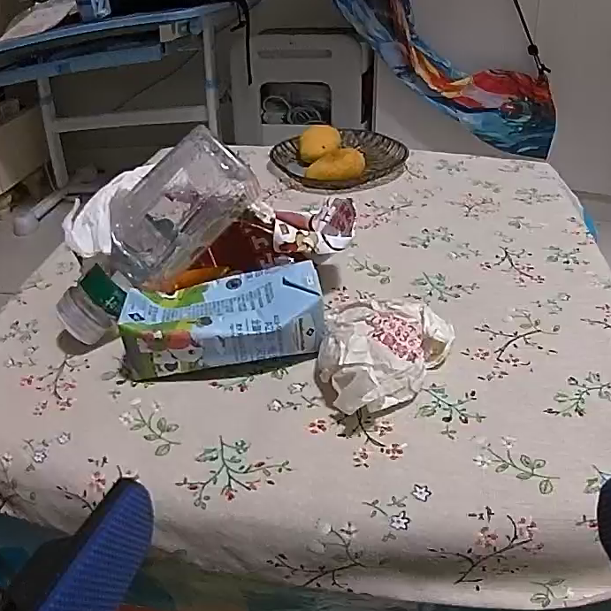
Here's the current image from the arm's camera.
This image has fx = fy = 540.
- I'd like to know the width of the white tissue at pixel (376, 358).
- Maybe 7.9 centimeters.
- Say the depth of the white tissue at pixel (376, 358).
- Looks like 29.1 centimeters.
